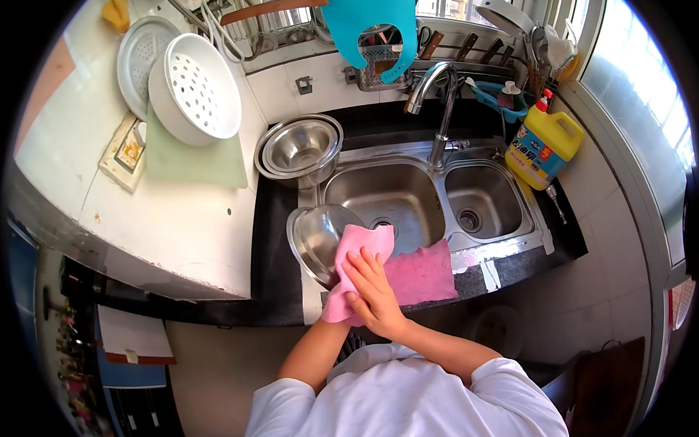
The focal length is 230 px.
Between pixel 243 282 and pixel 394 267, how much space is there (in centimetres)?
37.3

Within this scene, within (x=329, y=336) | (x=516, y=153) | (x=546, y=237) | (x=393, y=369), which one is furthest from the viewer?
(x=516, y=153)

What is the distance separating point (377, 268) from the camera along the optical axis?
0.341 m

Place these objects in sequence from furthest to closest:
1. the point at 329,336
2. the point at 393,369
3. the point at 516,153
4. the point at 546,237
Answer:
the point at 516,153, the point at 546,237, the point at 329,336, the point at 393,369

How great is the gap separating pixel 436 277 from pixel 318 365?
1.170 feet

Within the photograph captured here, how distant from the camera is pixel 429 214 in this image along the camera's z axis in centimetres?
74.3

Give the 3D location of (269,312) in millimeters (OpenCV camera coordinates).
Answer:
(-208, 242, 531)

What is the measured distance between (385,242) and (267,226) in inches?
15.83

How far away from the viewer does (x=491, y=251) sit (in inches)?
21.41

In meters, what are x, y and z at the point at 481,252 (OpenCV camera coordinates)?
(0.364, 0.092, 0.547)

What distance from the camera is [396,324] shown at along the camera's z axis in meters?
0.320

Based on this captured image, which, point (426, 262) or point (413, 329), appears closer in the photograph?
point (413, 329)

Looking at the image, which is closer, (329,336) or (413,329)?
(413,329)

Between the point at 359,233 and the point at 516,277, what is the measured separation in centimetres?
51.3

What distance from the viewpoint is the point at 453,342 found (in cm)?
30.6

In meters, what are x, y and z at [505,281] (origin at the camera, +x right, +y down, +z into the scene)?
(0.427, 0.172, 0.501)

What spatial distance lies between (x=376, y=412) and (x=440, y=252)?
441 millimetres

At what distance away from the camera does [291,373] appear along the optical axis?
314mm

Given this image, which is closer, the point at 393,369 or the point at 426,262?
the point at 393,369

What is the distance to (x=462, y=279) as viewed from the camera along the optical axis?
1.722ft

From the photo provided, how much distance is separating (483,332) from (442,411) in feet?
3.498

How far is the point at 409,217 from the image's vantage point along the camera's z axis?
0.835m

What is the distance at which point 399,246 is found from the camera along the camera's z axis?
77.0 centimetres
